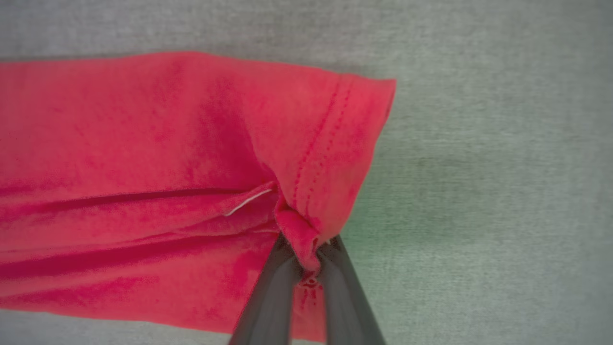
### What is the distance between the camera and pixel <460, 309>?
A. 13 cm
B. 8 cm
C. 21 cm
D. 34 cm
A

### Give the depth of pixel <156, 142> relative to the camera.
A. 38 cm
B. 11 cm
C. 72 cm
D. 21 cm
B

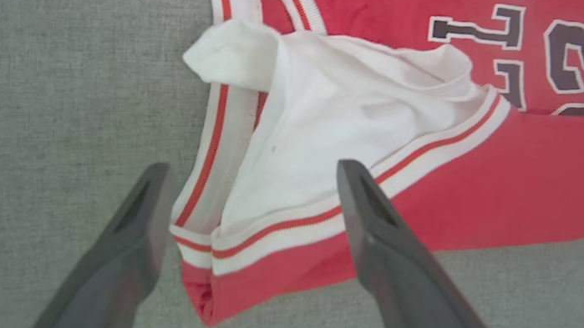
### What is the distance between the camera and pixel <106, 281>?
A. 14 cm
B. 7 cm
B

### Give the depth of pixel <462, 44> relative to the camera.
A. 12 cm
B. 7 cm
C. 21 cm
C

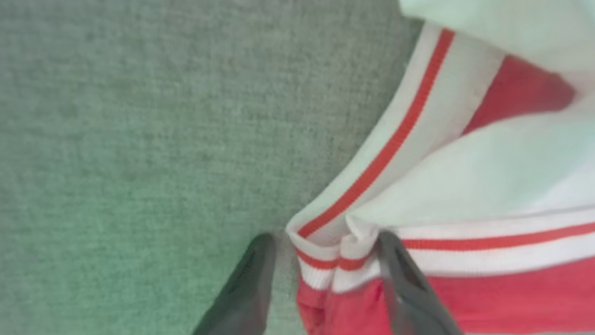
### What is the distance between the camera and pixel <459, 185>?
A. 9 cm
B. 5 cm
A

### Give the depth of pixel <507, 5> relative to the camera.
A. 7 cm
B. 13 cm
A

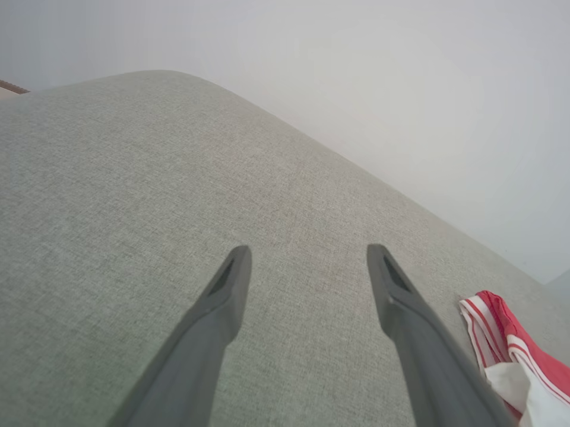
### What is the distance between the camera and pixel <453, 144>?
A. 60 cm
B. 111 cm
A

### Give the depth of pixel <243, 28> relative to the camera.
A. 61 cm
B. 34 cm
A

